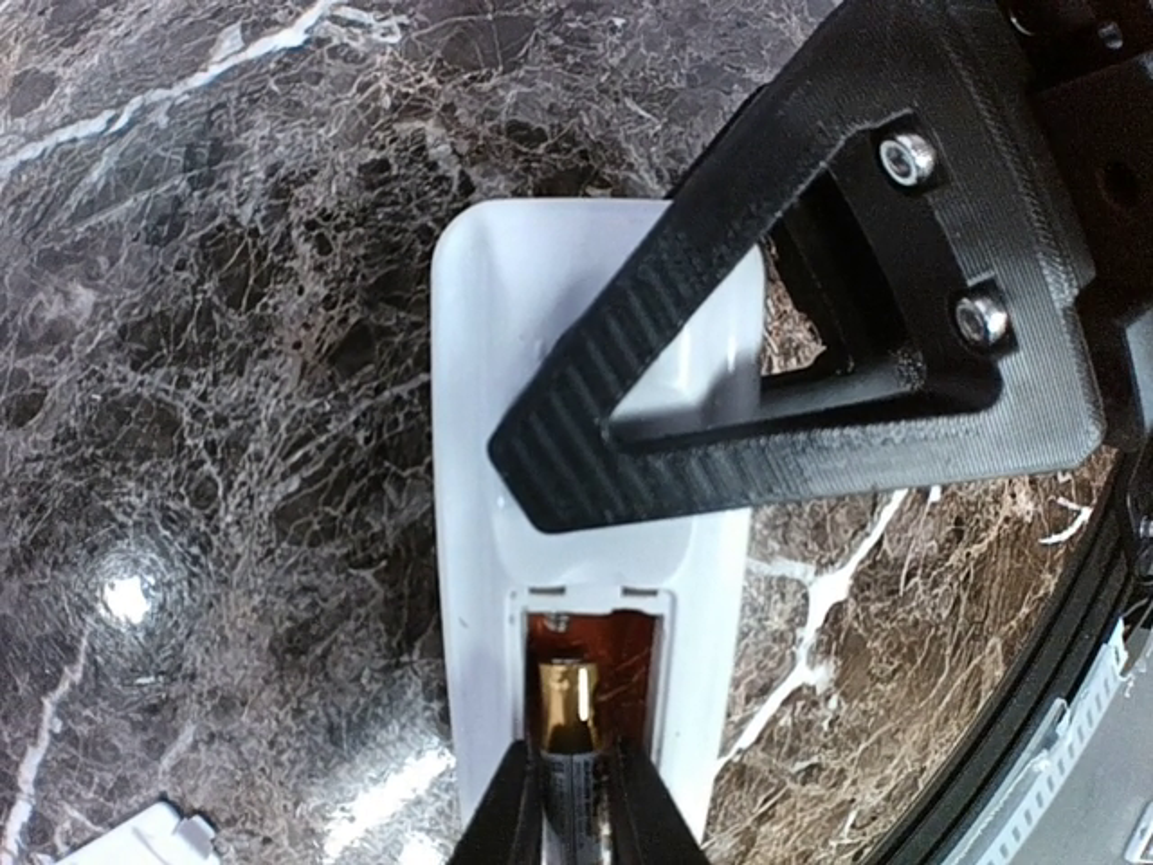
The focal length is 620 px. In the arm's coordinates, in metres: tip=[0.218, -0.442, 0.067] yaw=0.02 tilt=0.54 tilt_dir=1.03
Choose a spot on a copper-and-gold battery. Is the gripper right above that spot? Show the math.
Copper-and-gold battery: at (566, 734)
Spot straight below the gripper: (576, 763)
Gap right in the picture ≈ -0.003 m
Gap up in the picture ≈ 0.008 m
Picture right, in the arm's axes = (cos(yaw), sin(yaw)) = (cos(0.02), sin(0.02)) = (1.000, 0.020)
Picture up, in the arm's axes = (-sin(yaw), cos(yaw)) = (-0.020, 1.000)
Move = gap right · picture right + gap up · picture up = -0.003 · (1.000, 0.020) + 0.008 · (-0.020, 1.000) = (-0.003, 0.008) m
New position = tip + move = (0.218, -0.442) + (-0.003, 0.008) = (0.215, -0.434) m
Distance to move = √((-0.003)² + 0.008²) = 0.009 m
Lined up (within 0.02 m)? 0.009 < 0.02, so yes
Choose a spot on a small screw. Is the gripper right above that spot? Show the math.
Small screw: at (982, 319)
Spot straight below the gripper: (576, 763)
Gap right in the picture ≈ 0.035 m
Gap up in the picture ≈ 0.064 m
Picture right, in the arm's axes = (cos(yaw), sin(yaw)) = (cos(0.02), sin(0.02)) = (1.000, 0.020)
Picture up, in the arm's axes = (-sin(yaw), cos(yaw)) = (-0.020, 1.000)
Move = gap right · picture right + gap up · picture up = 0.035 · (1.000, 0.020) + 0.064 · (-0.020, 1.000) = (0.034, 0.065) m
New position = tip + move = (0.218, -0.442) + (0.034, 0.065) = (0.252, -0.377) m
Distance to move = √(0.034² + 0.065²) = 0.073 m
Lined up (within 0.02 m)? 0.073 ≥ 0.02, so no
